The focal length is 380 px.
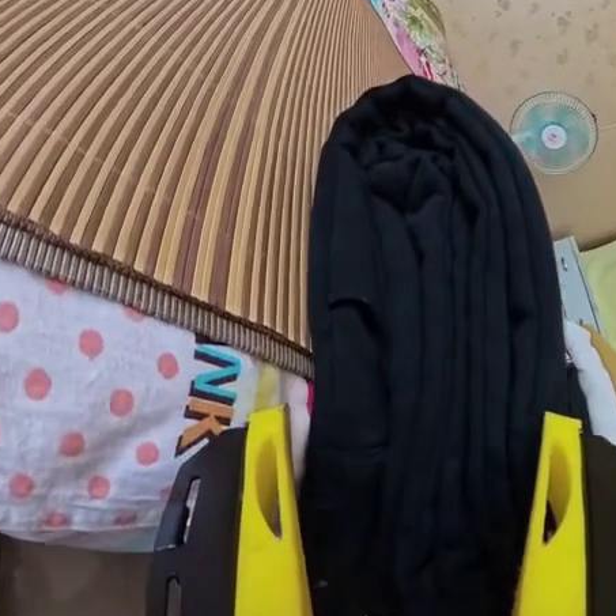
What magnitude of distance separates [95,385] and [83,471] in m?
0.036

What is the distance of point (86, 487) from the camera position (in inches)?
5.68

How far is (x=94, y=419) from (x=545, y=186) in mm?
2558

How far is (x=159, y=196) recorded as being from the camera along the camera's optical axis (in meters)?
0.200

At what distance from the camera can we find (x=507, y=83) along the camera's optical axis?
159.3cm

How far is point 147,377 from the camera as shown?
0.550ft

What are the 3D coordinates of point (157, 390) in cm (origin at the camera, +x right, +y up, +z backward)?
(-6.9, -3.3, -16.9)

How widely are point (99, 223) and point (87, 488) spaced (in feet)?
0.372

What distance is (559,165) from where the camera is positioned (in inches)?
59.76

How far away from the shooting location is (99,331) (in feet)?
0.519

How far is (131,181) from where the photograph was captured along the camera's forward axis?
0.625 ft

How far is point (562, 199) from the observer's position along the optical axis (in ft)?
6.921

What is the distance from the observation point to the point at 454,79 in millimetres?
1500

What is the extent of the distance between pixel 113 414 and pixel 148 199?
0.105 metres

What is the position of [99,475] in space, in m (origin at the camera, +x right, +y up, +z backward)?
(-0.095, -0.064, -0.149)

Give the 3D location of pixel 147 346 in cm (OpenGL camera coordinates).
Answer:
(-7.3, -1.4, -17.2)
